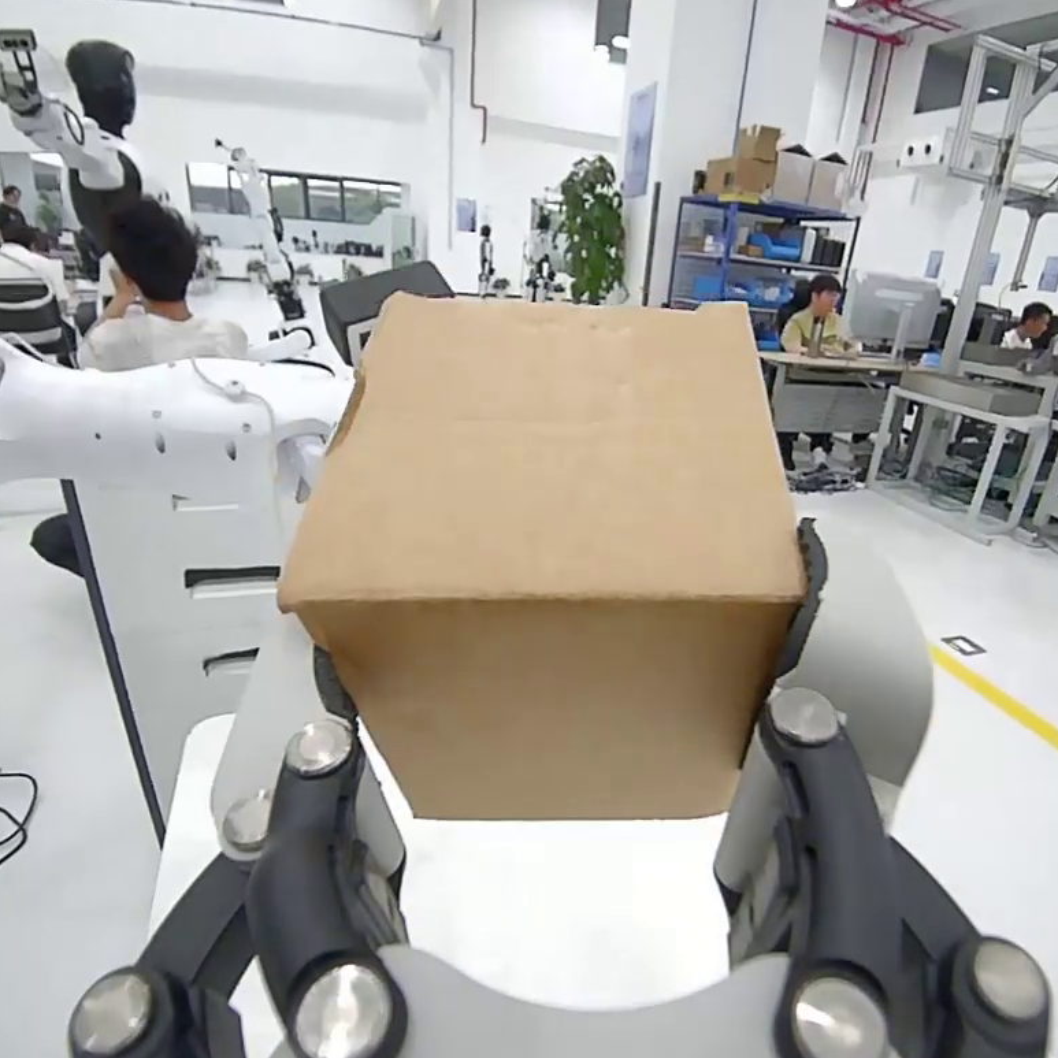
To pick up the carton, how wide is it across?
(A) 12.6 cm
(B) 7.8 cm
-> (B)
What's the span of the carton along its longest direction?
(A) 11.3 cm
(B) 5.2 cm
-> (A)
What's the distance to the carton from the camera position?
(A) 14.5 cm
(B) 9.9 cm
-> (B)
